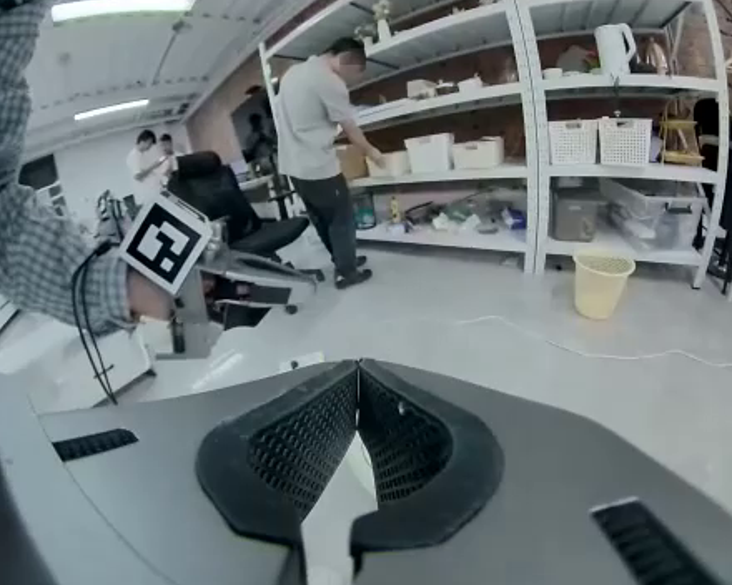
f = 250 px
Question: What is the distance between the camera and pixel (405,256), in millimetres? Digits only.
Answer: 1844

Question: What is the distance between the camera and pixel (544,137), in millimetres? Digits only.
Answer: 912

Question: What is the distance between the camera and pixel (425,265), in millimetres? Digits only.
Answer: 1683

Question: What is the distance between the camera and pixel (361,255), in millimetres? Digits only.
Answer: 2016

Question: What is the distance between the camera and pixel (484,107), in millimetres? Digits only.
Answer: 1412

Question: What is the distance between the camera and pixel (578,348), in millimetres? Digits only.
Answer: 853

